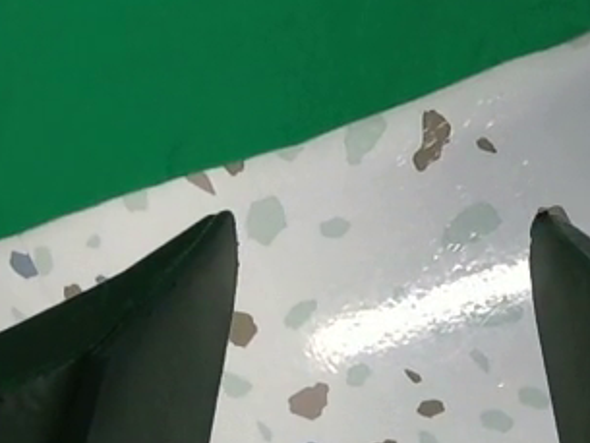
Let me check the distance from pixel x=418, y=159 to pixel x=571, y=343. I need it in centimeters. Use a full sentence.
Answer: Between pixel x=418, y=159 and pixel x=571, y=343, the distance is 11.9 centimeters.
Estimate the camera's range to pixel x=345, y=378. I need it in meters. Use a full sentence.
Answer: Pixel x=345, y=378 lies at roughly 0.271 meters from the camera.
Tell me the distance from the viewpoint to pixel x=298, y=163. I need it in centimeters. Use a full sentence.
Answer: Pixel x=298, y=163 sits 25.2 centimeters from the camera.
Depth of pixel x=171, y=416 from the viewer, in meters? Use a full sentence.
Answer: The camera is separated from pixel x=171, y=416 by 0.110 meters.
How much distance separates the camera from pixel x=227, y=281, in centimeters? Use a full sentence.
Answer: Looking through the camera, pixel x=227, y=281 is about 14.3 centimeters away.
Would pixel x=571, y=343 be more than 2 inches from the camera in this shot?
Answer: yes
